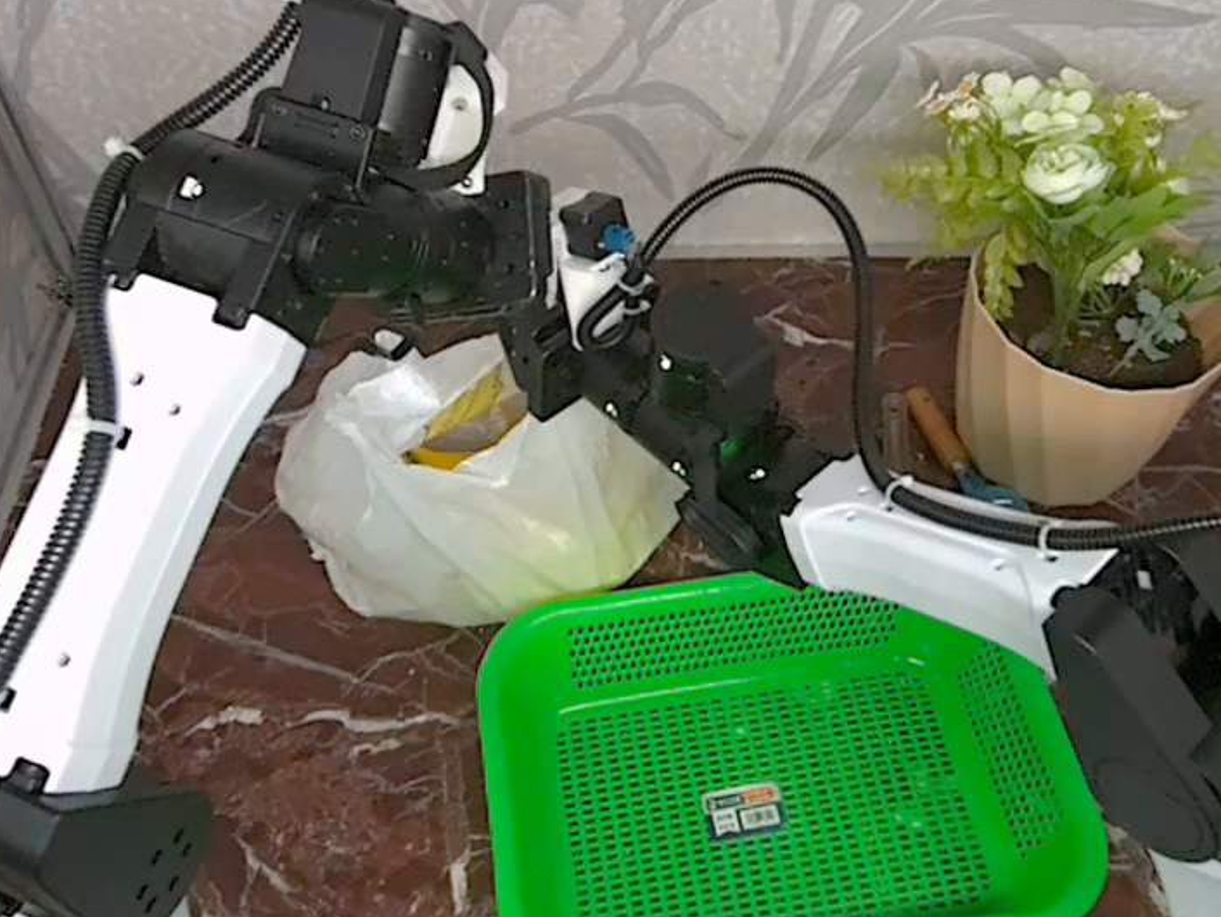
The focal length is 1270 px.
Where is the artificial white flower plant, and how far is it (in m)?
(1067, 192), 0.857 m
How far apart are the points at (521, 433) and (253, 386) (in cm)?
37.7
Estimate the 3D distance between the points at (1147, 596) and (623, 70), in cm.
69.1
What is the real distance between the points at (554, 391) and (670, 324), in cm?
12.5
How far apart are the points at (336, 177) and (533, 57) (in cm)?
61.8
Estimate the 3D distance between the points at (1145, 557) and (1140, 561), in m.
0.004
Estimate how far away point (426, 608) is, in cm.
91.7
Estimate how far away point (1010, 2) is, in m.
1.07
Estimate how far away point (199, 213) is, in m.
0.47
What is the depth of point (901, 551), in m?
0.63
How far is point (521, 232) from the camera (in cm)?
61.7
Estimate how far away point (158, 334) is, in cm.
46.2
